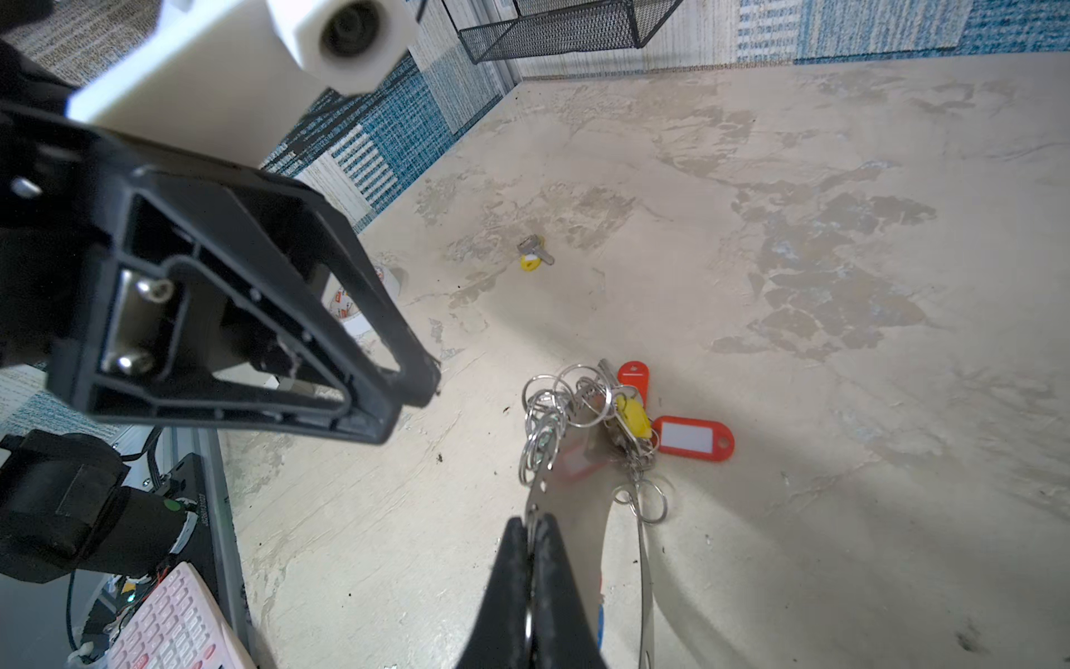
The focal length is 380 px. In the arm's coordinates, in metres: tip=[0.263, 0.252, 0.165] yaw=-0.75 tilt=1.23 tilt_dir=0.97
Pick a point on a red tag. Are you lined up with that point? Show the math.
Red tag: at (689, 437)
Spot straight below the gripper: (635, 620)
Error right in the picture ≈ 0.051 m
Error up in the picture ≈ 0.085 m
Picture right, in the arm's axes = (cos(yaw), sin(yaw)) = (cos(-0.75), sin(-0.75)) = (0.732, -0.682)
Picture up, in the arm's axes = (-sin(yaw), cos(yaw)) = (0.682, 0.732)
Move = error right × picture right + error up × picture up = 0.051 × (0.732, -0.682) + 0.085 × (0.682, 0.732) = (0.095, 0.027) m
New position = tip + move = (0.263, 0.252) + (0.095, 0.027) = (0.358, 0.279) m
Length of the move = √(0.095² + 0.027²) = 0.099 m
Lined up (within 0.02 m)? 0.099 ≥ 0.02, so no
